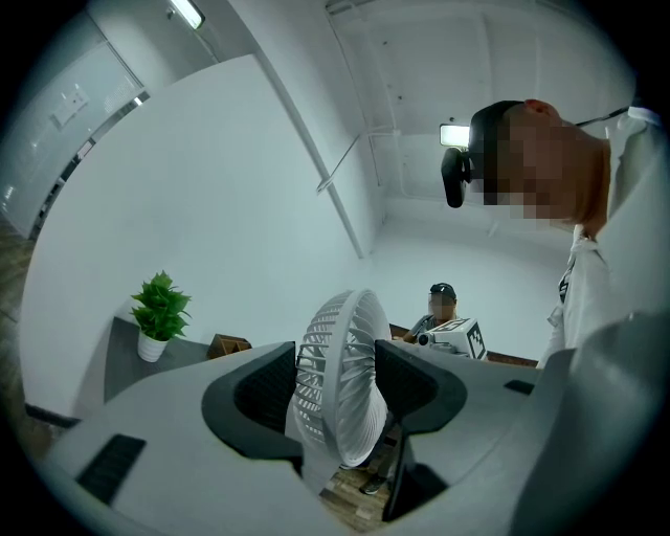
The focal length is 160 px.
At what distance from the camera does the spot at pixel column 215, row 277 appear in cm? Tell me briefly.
Its depth is about 66.5 cm.

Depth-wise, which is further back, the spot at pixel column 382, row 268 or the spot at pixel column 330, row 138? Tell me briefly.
The spot at pixel column 382, row 268 lies farther out.

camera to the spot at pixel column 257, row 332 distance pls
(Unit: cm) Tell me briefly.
Approximately 94.4 cm.

